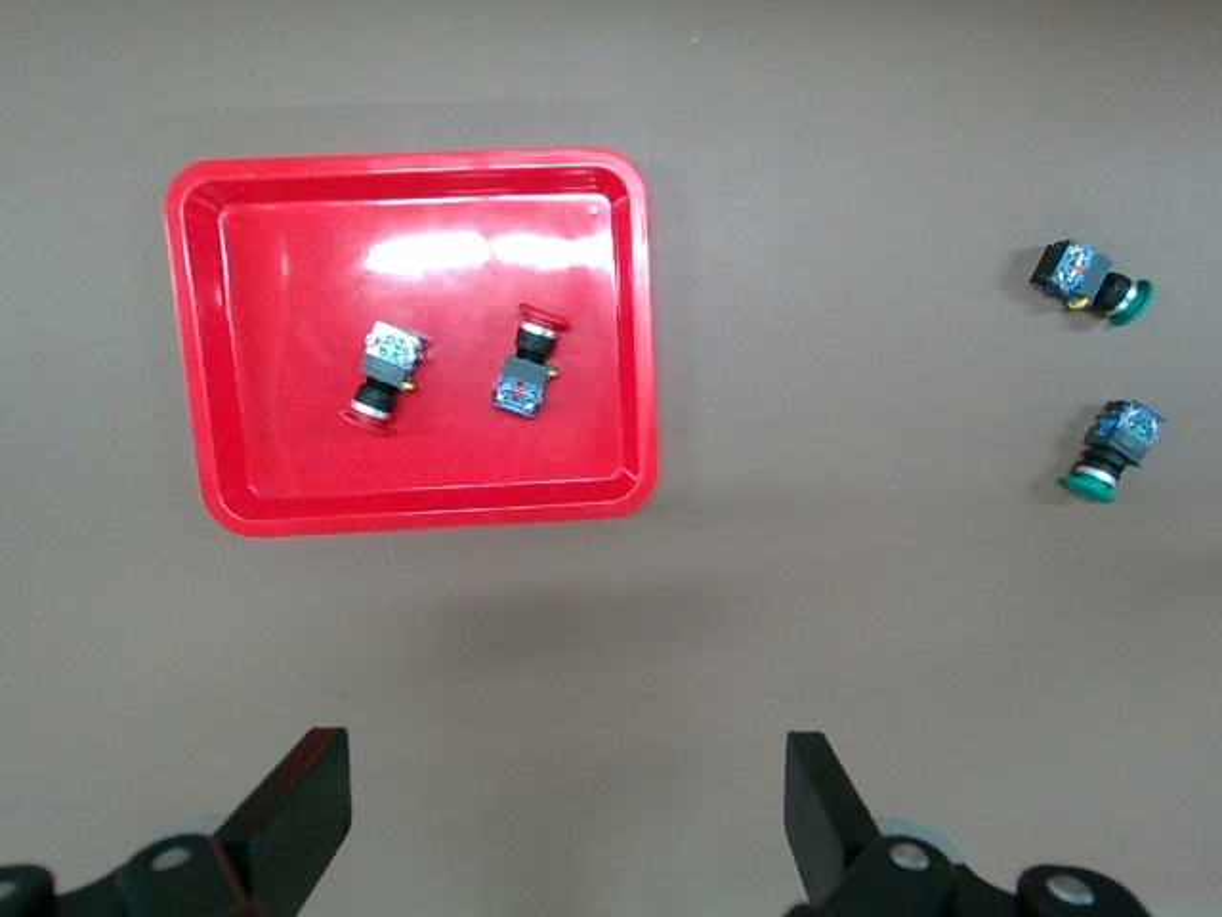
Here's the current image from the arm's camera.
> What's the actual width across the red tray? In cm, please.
32.7cm
